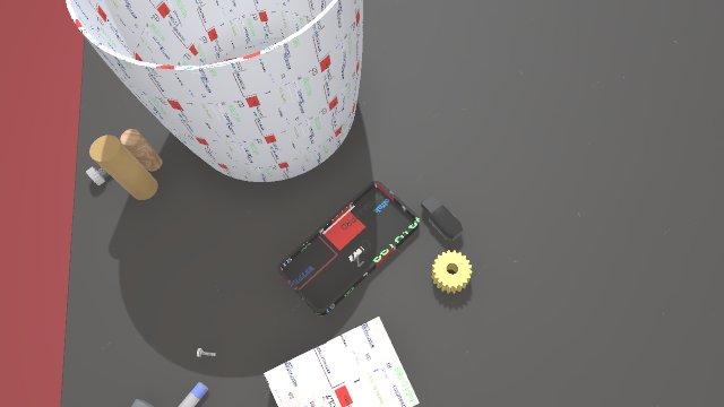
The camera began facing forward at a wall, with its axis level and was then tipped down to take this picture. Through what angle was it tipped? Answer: around 64°
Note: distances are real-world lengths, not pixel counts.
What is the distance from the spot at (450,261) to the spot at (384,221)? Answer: around 7.8 centimeters
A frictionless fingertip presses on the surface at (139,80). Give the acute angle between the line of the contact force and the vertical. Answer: around 89°
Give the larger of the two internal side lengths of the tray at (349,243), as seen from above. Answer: around 12.6 centimeters
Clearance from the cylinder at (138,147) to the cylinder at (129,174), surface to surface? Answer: around 0.6 centimeters
